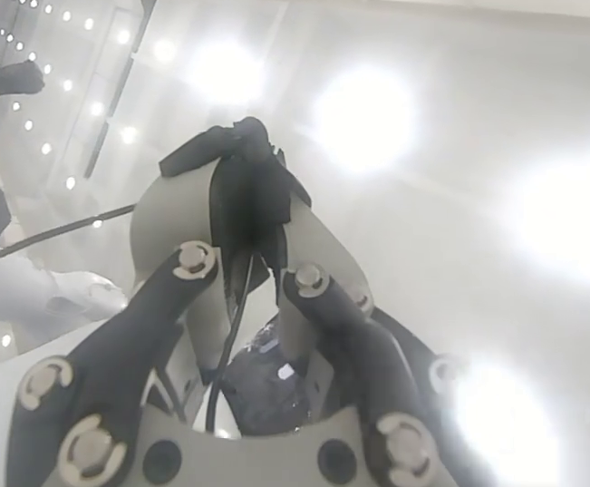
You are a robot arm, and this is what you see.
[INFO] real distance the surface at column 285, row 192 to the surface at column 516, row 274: 8.4 feet.
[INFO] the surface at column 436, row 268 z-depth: 8.8 feet.
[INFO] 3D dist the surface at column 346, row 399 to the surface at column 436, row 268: 8.9 feet.
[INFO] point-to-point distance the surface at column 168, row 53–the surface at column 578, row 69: 14.0 feet.
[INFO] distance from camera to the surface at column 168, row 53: 15.3 feet.
